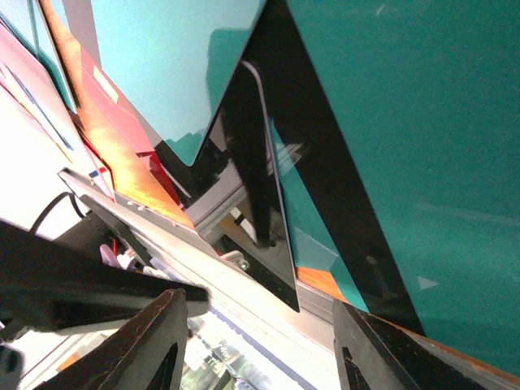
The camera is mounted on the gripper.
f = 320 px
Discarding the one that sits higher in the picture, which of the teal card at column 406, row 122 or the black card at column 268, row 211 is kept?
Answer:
the black card
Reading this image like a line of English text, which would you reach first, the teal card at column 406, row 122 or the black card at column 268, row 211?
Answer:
the black card
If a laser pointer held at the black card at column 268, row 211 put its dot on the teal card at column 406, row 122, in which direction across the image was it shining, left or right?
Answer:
right
